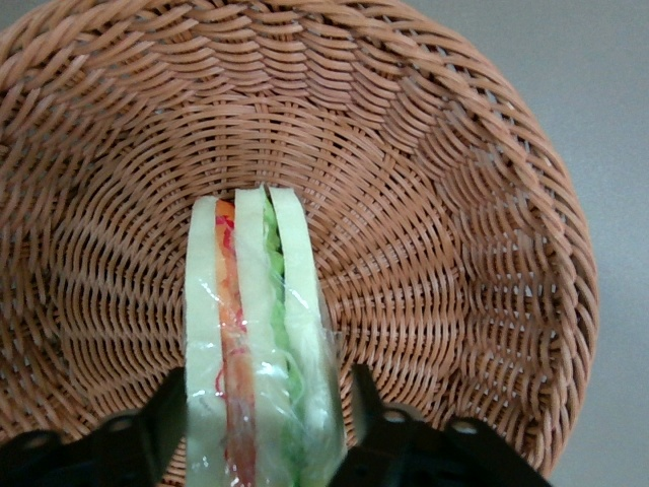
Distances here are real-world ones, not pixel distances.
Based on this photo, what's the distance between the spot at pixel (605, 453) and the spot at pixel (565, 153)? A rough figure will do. Around 180 mm.
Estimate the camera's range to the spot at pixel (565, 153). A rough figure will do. Around 202 mm.
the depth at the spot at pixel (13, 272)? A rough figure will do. Around 187 mm.
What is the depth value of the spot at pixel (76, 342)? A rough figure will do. Around 205 mm.
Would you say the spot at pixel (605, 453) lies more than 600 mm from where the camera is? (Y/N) N.
